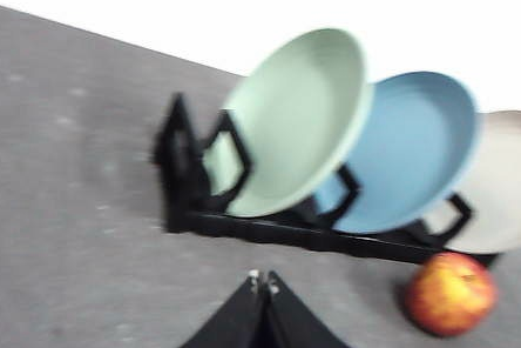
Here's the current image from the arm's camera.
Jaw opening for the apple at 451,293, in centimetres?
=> approx. 8.0 cm
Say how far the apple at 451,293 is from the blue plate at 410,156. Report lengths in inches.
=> approx. 5.9 in
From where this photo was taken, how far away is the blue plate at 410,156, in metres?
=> approx. 0.550 m
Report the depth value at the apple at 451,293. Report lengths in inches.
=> approx. 18.3 in
